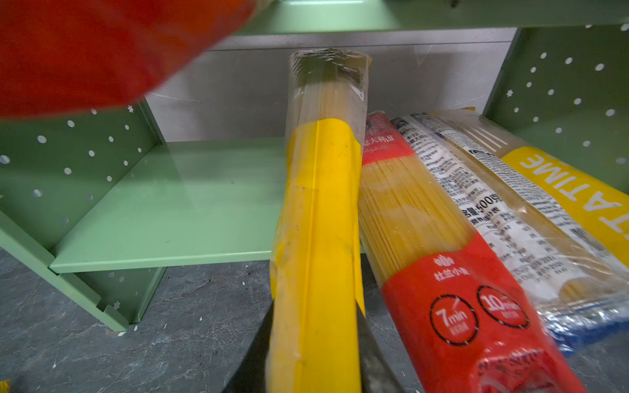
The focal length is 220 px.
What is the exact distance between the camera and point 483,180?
0.603 ft

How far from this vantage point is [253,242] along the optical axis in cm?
18.7

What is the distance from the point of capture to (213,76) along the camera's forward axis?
1.248ft

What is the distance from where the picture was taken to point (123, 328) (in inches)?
9.44

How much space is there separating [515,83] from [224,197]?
38.9cm

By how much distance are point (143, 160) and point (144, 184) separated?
0.056m

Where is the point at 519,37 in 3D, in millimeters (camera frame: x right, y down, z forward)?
(258, -175, 276)

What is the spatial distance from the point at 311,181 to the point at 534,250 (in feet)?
0.509

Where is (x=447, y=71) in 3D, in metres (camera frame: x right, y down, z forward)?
(0.237, -0.191, 0.391)

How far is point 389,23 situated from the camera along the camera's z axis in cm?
9.5

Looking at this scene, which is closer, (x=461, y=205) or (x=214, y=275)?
(x=461, y=205)

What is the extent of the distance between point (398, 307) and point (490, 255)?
0.065 metres

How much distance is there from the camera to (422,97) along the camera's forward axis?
0.412 metres

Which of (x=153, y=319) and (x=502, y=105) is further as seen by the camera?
(x=502, y=105)

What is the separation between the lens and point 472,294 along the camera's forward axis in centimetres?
10.9

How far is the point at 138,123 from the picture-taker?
288 mm

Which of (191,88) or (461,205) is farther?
(191,88)
